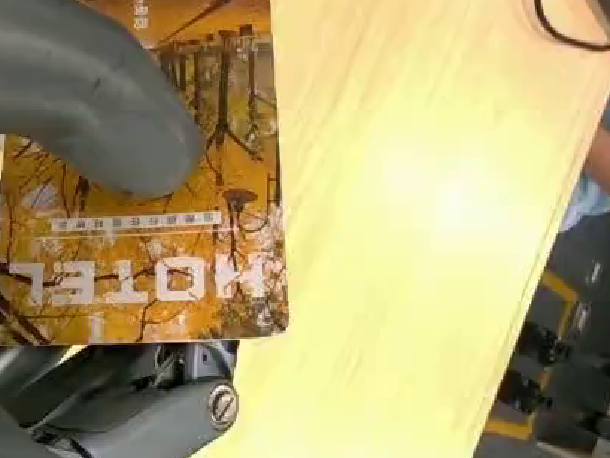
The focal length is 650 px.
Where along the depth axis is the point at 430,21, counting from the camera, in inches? 16.0
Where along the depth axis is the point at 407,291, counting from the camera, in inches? 17.4
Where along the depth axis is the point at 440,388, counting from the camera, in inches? 19.4
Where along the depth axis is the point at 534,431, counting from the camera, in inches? 98.6
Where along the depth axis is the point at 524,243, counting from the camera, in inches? 21.1
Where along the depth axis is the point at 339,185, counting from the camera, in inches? 14.7
